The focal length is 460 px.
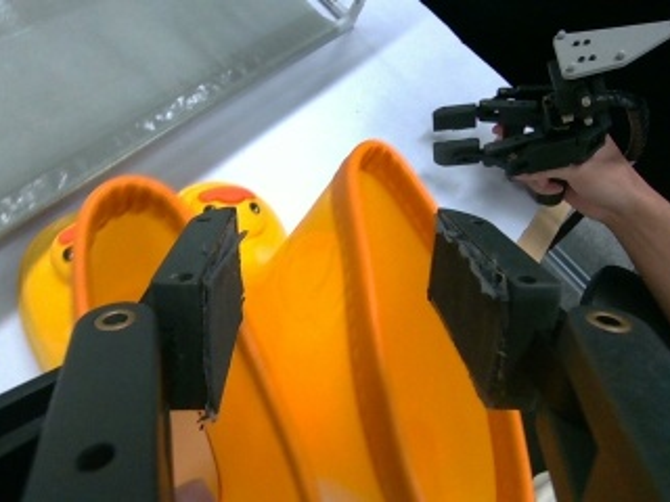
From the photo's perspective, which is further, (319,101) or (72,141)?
(319,101)

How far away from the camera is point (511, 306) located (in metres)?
0.078

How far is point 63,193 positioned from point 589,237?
1.564 meters

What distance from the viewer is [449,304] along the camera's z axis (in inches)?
4.04

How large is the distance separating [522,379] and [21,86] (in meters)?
0.367

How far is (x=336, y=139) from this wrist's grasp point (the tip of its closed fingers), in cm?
31.2

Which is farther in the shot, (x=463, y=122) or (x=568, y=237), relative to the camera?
(x=568, y=237)

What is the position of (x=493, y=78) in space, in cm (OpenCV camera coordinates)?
(18.3, -20.1, 53.9)

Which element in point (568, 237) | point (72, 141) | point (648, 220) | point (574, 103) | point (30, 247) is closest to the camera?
point (30, 247)

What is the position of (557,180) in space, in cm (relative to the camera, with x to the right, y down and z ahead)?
(20.5, -6.5, 43.1)

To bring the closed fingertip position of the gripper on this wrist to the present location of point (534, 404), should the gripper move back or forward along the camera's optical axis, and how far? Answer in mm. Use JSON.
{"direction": "back", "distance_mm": 24}

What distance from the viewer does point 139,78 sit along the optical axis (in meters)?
0.349

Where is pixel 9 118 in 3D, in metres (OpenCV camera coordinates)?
(-0.222, -0.091, 0.295)

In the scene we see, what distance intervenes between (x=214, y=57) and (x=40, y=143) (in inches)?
6.35

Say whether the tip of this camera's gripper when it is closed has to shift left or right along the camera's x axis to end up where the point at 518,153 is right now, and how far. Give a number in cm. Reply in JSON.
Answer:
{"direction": "right", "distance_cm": 15.3}

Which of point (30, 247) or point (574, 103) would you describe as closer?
point (30, 247)

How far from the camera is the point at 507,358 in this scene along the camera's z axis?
0.270 ft

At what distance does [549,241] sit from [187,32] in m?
0.401

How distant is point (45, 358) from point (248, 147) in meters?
0.210

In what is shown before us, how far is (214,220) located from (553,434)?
0.253ft

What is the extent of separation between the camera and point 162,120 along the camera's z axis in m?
0.343

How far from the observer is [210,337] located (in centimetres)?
8.0

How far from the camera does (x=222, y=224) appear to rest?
9.9cm

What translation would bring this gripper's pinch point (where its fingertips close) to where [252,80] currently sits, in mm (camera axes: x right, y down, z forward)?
(-71, -144, 284)

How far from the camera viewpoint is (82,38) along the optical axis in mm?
341

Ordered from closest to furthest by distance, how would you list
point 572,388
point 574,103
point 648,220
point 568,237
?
point 572,388 → point 574,103 → point 648,220 → point 568,237

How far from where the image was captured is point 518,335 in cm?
8.1
